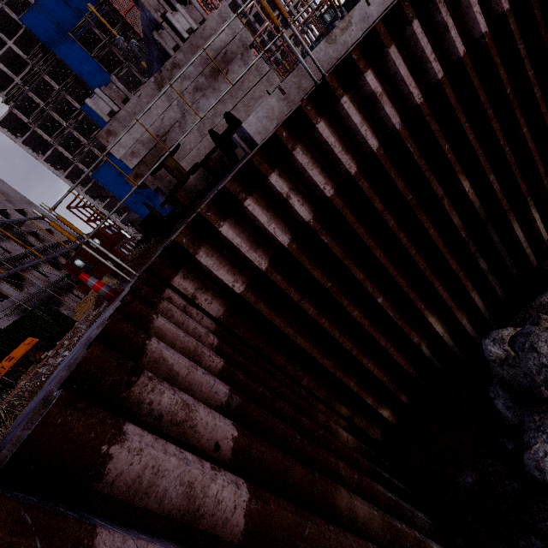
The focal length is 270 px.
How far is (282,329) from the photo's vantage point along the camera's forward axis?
4504 millimetres

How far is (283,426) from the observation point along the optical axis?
2.90 m

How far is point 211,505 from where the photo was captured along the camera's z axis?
4.93ft

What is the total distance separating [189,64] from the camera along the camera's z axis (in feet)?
11.4

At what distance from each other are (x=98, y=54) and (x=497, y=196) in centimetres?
6768

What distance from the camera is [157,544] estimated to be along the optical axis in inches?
43.1

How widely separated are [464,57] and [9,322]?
30.8m

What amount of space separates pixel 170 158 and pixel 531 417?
7.35 meters

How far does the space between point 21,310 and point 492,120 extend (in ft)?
107

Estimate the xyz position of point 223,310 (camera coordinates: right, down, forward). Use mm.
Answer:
(-776, 555, 4176)

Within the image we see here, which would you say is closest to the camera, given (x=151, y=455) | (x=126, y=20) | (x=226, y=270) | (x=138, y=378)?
(x=151, y=455)

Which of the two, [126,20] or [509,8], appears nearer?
[509,8]

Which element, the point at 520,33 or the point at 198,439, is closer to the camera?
the point at 198,439

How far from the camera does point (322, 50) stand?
14.4 feet

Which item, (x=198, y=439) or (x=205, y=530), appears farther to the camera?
(x=198, y=439)

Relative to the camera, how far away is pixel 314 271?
4406mm

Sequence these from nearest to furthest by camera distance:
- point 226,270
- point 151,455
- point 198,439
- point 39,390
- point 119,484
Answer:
1. point 119,484
2. point 151,455
3. point 198,439
4. point 39,390
5. point 226,270

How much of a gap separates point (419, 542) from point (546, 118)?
703 cm

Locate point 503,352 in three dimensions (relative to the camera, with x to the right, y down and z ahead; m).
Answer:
(3.63, 1.24, 4.33)

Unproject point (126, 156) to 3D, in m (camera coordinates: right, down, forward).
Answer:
(-3.22, -2.57, 5.97)

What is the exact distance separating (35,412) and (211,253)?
2702 mm

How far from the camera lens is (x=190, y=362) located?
250cm

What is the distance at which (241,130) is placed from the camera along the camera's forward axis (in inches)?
168
